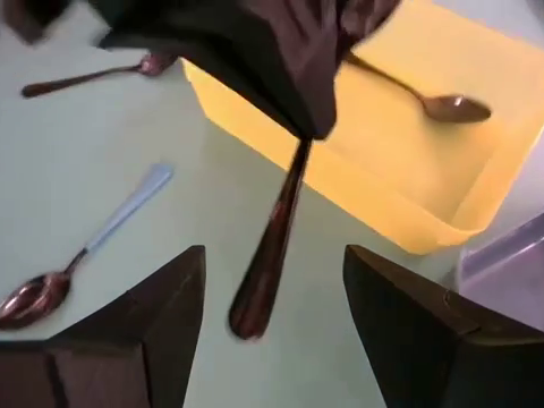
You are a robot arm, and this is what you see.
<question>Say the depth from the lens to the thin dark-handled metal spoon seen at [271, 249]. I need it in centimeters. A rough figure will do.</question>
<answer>Its depth is about 13 cm.</answer>
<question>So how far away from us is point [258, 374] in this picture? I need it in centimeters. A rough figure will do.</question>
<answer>24 cm from the camera.</answer>
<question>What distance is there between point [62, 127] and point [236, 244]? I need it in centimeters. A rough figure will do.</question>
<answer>I'd say 20 cm.</answer>
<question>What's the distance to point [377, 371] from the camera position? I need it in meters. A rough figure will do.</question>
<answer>0.09 m from the camera.</answer>
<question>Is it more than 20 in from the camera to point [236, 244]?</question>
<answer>No.</answer>
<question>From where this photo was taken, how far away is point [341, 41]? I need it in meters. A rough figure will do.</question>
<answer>Roughly 0.12 m from the viewpoint.</answer>
